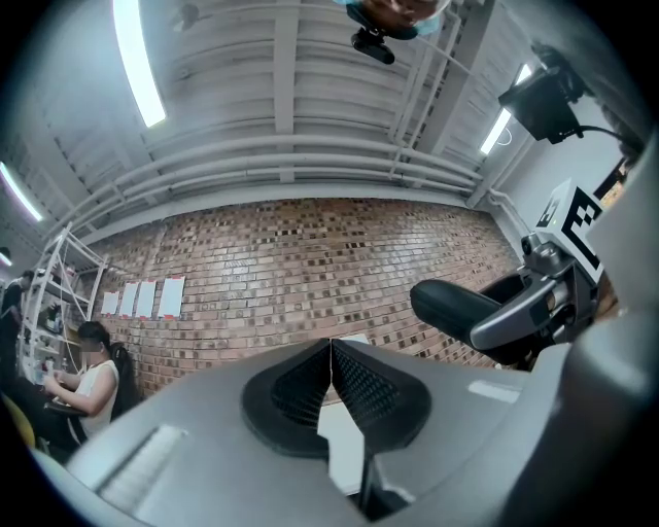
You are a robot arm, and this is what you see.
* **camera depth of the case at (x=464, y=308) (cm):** 11.8
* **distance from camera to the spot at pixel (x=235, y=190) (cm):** 141.3
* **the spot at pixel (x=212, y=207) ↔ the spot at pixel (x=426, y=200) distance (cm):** 244.2
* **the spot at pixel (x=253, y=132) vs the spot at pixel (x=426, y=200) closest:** spot at pixel (x=253, y=132)
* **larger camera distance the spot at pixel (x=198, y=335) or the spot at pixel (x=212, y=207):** spot at pixel (x=212, y=207)
